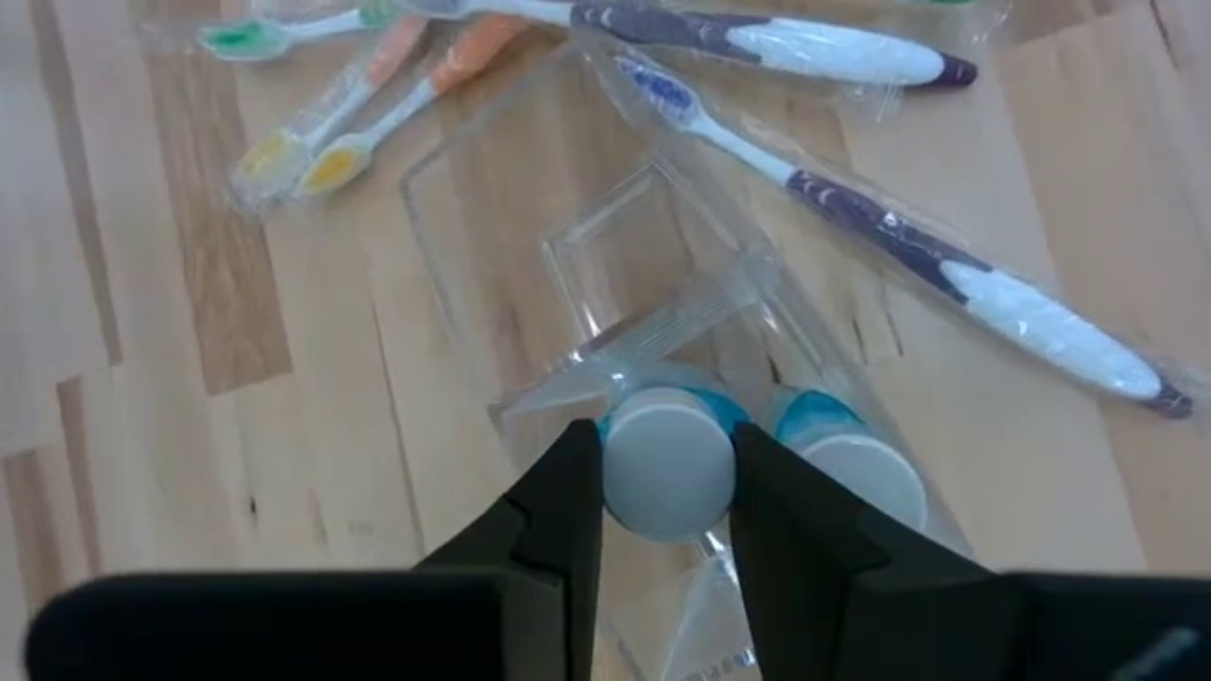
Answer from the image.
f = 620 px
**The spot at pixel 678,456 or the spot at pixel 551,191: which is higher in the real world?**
The spot at pixel 678,456.

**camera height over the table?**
7.8 in.

